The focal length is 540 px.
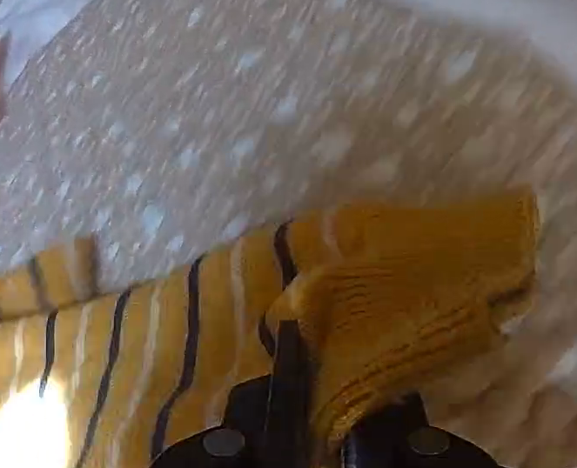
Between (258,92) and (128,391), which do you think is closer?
(128,391)

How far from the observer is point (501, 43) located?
18.9 cm

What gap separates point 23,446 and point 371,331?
7.07 inches

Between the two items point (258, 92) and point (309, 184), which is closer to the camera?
point (309, 184)

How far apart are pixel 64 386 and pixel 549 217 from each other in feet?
0.629

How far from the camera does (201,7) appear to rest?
348mm

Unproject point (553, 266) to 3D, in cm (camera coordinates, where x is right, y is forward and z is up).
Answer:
(7.6, 14.0, -1.0)

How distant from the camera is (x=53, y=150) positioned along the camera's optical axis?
37.2cm

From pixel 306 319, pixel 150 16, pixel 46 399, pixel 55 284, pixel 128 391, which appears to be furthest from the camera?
pixel 150 16

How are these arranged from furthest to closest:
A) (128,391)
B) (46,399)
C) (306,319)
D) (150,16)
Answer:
(150,16) → (46,399) → (128,391) → (306,319)

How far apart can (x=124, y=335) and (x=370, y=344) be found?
12.6cm

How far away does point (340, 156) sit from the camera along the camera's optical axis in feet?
0.675

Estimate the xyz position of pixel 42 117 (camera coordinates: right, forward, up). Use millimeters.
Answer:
(-216, 424, 98)

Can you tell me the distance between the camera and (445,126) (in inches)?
7.23

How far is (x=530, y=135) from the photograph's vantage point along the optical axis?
6.37 inches

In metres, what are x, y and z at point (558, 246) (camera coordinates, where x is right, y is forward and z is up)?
(0.078, 0.142, -0.005)

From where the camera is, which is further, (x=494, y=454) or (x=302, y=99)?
(x=302, y=99)

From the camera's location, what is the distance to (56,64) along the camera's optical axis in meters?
0.470

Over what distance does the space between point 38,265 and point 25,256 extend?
3.09 inches

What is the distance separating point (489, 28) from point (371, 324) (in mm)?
151

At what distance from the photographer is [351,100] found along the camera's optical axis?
0.217 meters

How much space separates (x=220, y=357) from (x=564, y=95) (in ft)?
0.474

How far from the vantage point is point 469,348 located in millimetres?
108
